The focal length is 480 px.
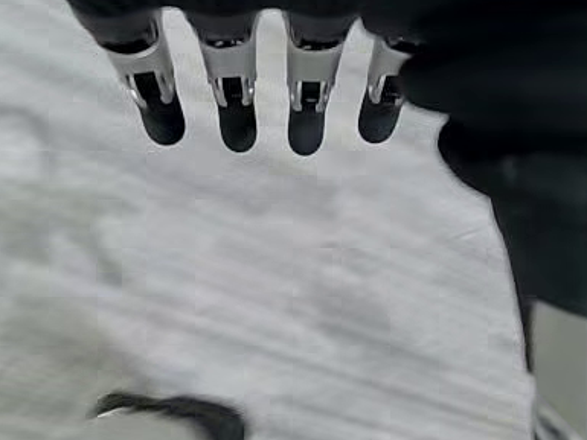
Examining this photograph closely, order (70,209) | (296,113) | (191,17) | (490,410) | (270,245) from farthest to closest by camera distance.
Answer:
(490,410)
(270,245)
(70,209)
(296,113)
(191,17)

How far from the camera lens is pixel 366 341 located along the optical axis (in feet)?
2.173

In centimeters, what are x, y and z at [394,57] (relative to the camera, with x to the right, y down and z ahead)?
(2.4, -3.8, 11.5)

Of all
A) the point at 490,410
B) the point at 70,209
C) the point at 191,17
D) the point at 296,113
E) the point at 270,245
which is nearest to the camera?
the point at 191,17

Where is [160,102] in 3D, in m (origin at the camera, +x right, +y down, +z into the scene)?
(-0.043, -0.038, 0.161)

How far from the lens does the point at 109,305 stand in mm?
575

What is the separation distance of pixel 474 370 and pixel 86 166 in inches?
24.14

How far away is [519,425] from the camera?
28.39 inches

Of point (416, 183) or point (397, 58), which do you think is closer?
point (397, 58)

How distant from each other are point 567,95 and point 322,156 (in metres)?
0.639

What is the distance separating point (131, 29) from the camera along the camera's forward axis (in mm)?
103

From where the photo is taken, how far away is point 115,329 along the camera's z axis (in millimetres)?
573

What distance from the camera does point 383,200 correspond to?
70.3 cm

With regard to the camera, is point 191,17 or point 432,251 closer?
point 191,17

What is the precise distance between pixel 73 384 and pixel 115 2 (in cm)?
56.7

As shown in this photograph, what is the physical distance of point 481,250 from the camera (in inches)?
29.23

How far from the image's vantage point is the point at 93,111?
0.604 m

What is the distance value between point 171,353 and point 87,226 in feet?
0.608

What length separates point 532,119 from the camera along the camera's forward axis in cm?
5.4

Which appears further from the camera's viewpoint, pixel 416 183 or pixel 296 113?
pixel 416 183

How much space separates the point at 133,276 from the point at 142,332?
0.229ft

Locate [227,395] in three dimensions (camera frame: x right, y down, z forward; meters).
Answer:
(-0.084, 0.224, 0.597)

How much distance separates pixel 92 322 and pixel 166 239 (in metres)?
0.130
